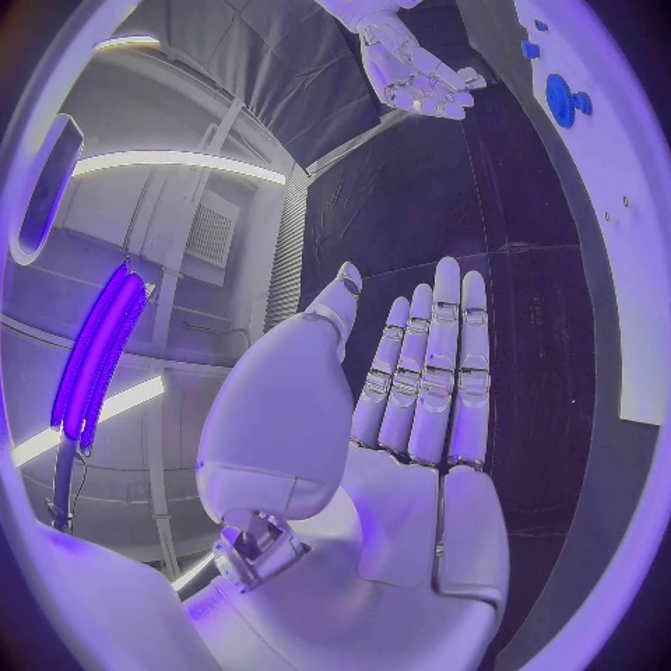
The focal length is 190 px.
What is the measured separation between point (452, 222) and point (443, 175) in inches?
7.97

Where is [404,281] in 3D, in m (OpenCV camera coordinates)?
(0.265, -0.182, 0.714)

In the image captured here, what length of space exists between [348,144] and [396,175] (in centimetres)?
54.5

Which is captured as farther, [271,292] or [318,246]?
[271,292]

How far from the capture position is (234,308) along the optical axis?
1734 millimetres

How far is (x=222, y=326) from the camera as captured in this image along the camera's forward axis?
1.673 metres

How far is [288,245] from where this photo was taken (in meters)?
1.437

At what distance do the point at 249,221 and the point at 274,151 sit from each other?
0.749 meters

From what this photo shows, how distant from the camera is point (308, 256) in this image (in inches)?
47.58

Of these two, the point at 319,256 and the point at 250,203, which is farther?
the point at 250,203

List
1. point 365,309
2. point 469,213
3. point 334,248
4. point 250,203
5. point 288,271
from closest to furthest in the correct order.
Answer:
point 469,213, point 365,309, point 334,248, point 288,271, point 250,203

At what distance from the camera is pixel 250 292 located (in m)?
1.801

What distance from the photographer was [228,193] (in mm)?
1575

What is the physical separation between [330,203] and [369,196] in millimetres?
322

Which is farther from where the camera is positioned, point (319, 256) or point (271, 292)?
point (271, 292)

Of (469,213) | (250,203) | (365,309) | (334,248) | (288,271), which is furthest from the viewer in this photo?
(250,203)

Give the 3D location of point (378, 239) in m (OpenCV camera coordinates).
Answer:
(0.186, -0.371, 0.827)

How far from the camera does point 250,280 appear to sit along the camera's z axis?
180.1cm

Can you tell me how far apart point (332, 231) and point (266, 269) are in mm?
934

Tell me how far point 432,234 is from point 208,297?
187.4 centimetres

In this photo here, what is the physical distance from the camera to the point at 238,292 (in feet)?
5.750

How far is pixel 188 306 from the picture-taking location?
4.678 ft

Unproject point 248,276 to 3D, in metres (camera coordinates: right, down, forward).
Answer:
(-0.938, -0.520, 1.789)
